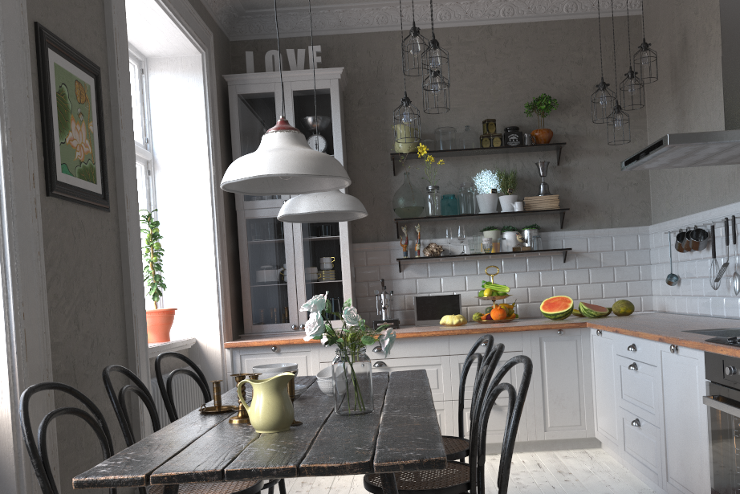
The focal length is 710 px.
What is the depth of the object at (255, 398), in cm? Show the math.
Opposite edges: (256, 372), (253, 426)
Actual span ≈ 17.3 cm
Span in pixels = √((256 - 253)² + (426 - 372)²) = 54 px
Depth = focal length · actual span / span in pixels = 710 · 17.3 / 54 = 227.5 cm
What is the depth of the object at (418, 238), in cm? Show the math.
Opposite edges: (418, 223), (417, 257)
Actual span ≈ 25.8 cm
Span in pixels = √((418 - 417)² + (257 - 223)²) = 34 px
Depth = focal length · actual span / span in pixels = 710 · 25.8 / 34 = 538.8 cm
